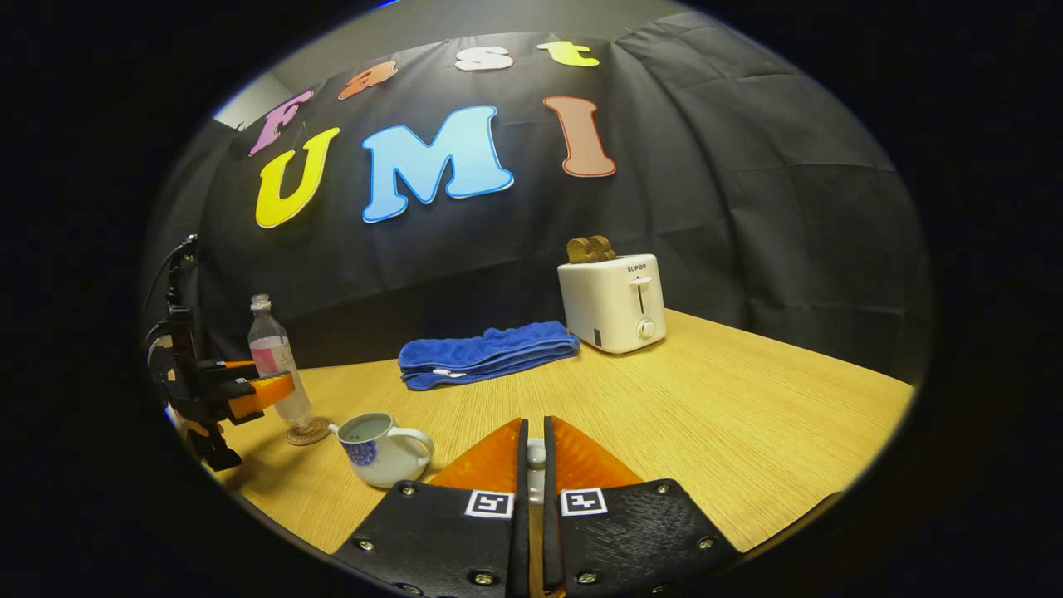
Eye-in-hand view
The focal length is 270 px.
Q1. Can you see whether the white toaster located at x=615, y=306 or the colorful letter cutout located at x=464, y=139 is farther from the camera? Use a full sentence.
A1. Of the white toaster located at x=615, y=306 and the colorful letter cutout located at x=464, y=139, the one farther from the camera is the colorful letter cutout.

